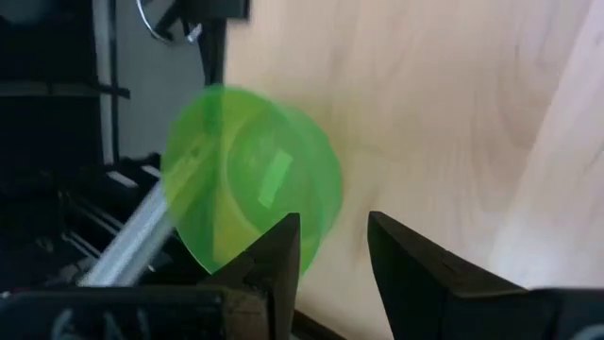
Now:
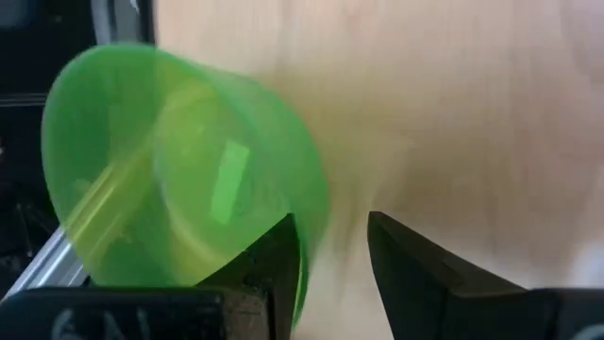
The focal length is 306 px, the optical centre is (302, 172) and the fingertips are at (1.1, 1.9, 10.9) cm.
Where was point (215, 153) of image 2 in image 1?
[267, 157]
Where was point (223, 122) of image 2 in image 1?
[276, 136]
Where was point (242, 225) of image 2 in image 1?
[279, 208]
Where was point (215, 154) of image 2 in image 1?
[267, 158]
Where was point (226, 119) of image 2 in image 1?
[282, 138]
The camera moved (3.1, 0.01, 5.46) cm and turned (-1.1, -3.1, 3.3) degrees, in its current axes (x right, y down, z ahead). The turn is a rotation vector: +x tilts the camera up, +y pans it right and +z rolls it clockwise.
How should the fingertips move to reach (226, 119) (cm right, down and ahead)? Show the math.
In image 1: (282, 138)
Lens distortion: small
With the camera's turn undone = (282, 138) rotated by (1.1, 3.1, -3.3) degrees = (296, 133)
Disparity in x = 296 − 226 = 70 px
Pixels from centre = 296 − 302 = -6 px
Depth = (focal length × move right − pixels from centre × move ahead) ÷ disparity = (306 × 3.1 − (-6) × 5.46) ÷ 70 = (948.6 − (-32.76)) ÷ 70 = 981.36 ÷ 70 = 14.0 cm
Right of the camera = (x − centre x) × depth ÷ focal length = (226 − 302) × 14.0 ÷ 306 = -3.5 cm
Down from the camera = (y − centre y) × depth ÷ focal length = (119 − 172) × 14.0 ÷ 306 = -2.4 cm
From the fingertips = (right, down, depth) − fingertips = (-3.5, -2.4, 14.0) − (1.1, 1.9, 10.9) = (-4.6, -4.3, 3.1) cm
Between the fingers? no
